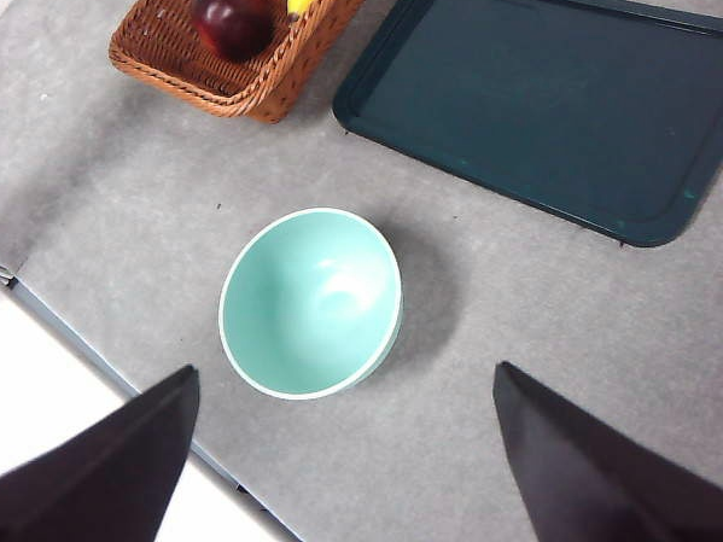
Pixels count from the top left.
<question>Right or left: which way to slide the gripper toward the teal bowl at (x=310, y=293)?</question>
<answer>left</answer>
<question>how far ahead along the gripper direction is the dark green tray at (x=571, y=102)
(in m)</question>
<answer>0.28m</answer>
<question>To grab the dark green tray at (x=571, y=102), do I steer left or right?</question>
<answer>right</answer>
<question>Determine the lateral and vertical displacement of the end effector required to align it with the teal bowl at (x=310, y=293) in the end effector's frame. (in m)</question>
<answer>left by 0.03m, down by 0.10m</answer>
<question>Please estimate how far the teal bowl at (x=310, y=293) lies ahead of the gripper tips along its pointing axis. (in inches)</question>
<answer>10in</answer>
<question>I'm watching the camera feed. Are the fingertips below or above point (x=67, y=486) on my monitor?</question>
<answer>above</answer>
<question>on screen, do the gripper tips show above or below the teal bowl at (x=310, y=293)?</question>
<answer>below</answer>
